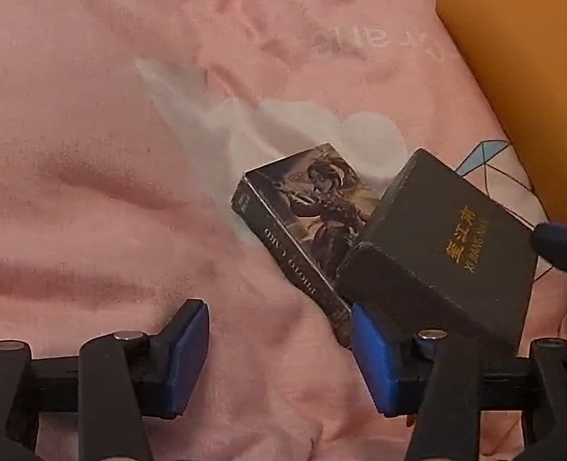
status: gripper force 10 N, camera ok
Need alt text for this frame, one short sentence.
Two small dark boxes lie on rumpled pink fabric in front of a gripper.
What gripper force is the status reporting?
10 N
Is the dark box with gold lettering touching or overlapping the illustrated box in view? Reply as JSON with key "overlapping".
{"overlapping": true}
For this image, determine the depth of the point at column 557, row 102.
Somewhere near 221 millimetres.
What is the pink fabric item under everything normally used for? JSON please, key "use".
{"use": "covering a bed or keeping warm"}
